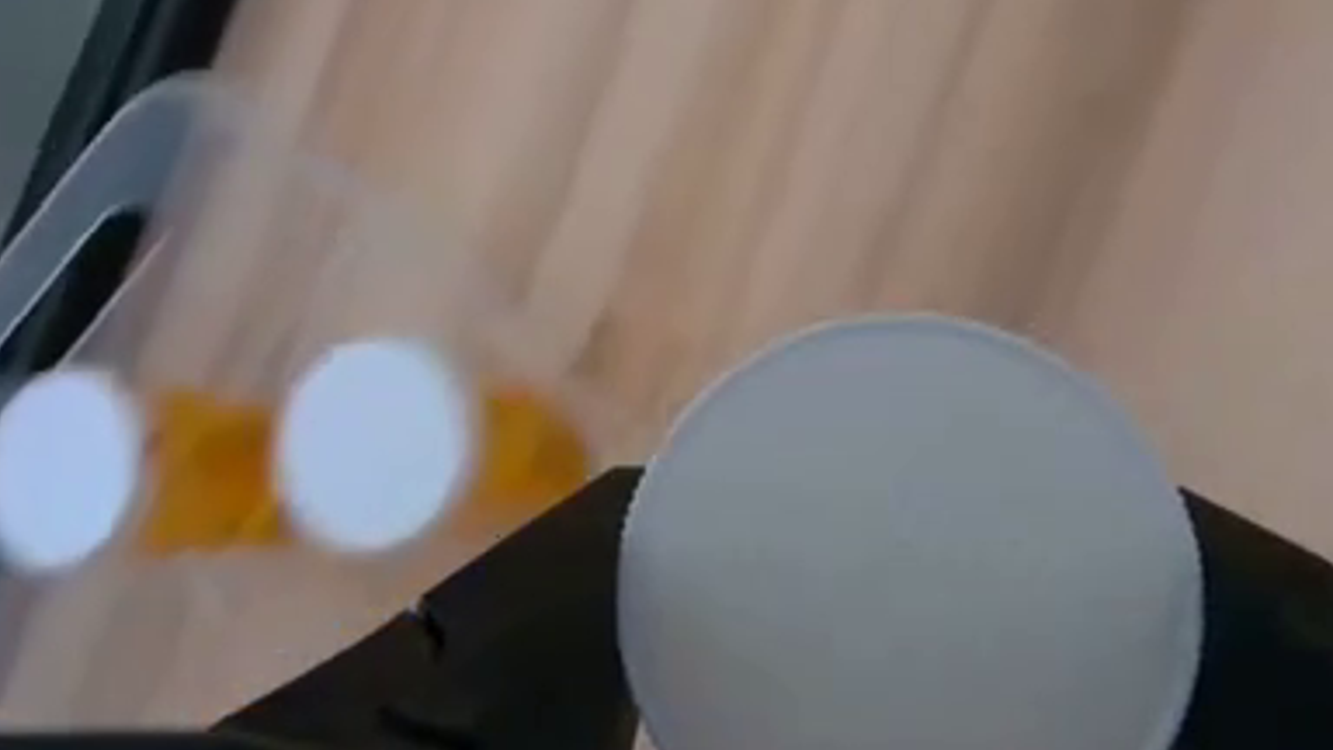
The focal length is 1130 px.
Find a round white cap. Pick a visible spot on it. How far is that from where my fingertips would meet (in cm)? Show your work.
Where the fingertips would meet: pixel (890, 537), depth ≈ 11.0 cm
Round white cap: pixel (911, 574), depth ≈ 8.2 cm
Forward = object depth − fingertip depth = 8.2 − 11.0 = -2.8 cm
Right of the fingertips ≈ -0.1 cm
Down from the fingertips ≈ -0.2 cm
Total distance = √(forward² + right² + down²) = √((-2.8)² + (-0.1)² + (-0.2)²) = 2.8 cm
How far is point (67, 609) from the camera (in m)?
0.325
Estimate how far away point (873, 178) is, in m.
0.287
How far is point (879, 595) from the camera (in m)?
0.082
